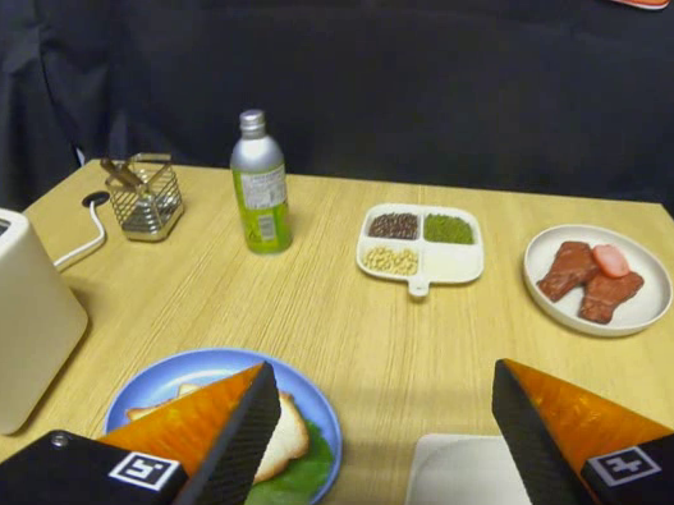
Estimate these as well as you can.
The small white tray near (446, 262) would fall on which page of a book spread, left or right, if the image is printed mirrored? left
Sorting the image centre and the blue plate near (202, 365) by x descending, which comes first, the object or the centre? the centre
